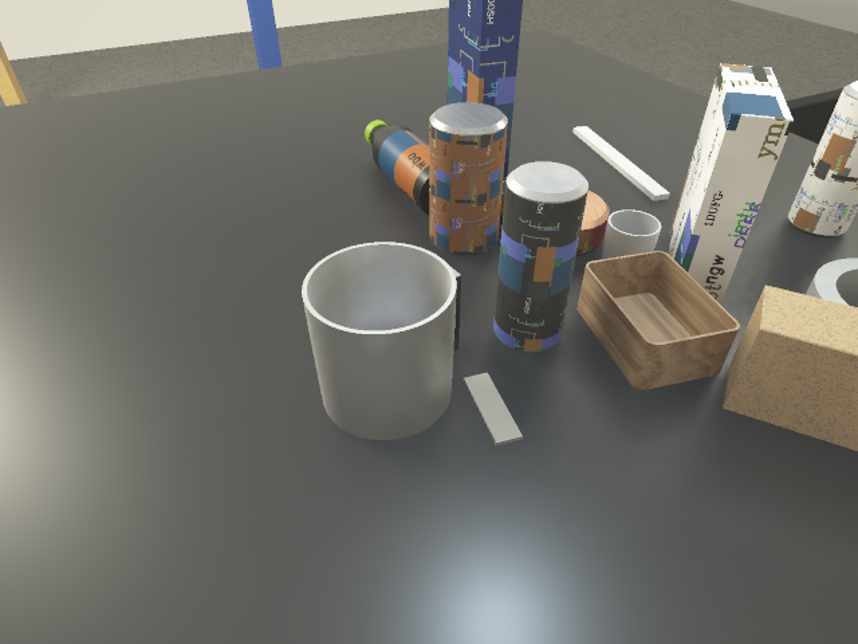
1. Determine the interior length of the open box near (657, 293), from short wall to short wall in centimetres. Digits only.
9.8
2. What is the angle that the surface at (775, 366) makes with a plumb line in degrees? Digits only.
0
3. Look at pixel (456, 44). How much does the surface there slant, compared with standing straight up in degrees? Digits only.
0
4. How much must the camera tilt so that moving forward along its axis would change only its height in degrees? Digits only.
50
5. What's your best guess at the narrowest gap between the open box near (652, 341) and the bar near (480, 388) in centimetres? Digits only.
9.5
